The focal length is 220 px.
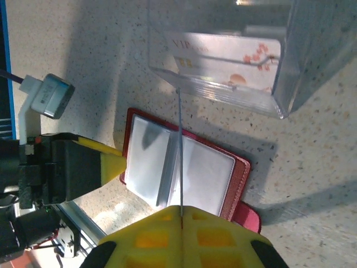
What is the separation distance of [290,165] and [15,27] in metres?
0.59

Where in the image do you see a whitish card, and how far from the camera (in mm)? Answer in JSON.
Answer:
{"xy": [223, 52], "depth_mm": 144}

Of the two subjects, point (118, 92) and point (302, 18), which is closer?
point (302, 18)

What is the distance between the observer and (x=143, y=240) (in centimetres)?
7.1

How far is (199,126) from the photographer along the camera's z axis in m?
0.21

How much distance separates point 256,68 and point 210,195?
12.0 cm

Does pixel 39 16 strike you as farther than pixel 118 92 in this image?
Yes

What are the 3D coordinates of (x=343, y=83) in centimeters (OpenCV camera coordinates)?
(10.4, -3.3, 13.6)

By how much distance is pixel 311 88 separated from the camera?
148 mm

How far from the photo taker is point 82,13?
0.997 ft

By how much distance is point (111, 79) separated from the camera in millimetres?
285

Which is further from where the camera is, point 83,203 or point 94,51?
point 83,203

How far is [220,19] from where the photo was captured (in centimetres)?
18.0

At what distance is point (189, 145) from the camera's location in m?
0.21

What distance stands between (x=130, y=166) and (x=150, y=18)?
0.549ft

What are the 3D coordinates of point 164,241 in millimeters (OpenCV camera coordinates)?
(-5, 34, 70)

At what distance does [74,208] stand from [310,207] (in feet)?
1.33

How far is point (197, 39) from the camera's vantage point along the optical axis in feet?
0.48
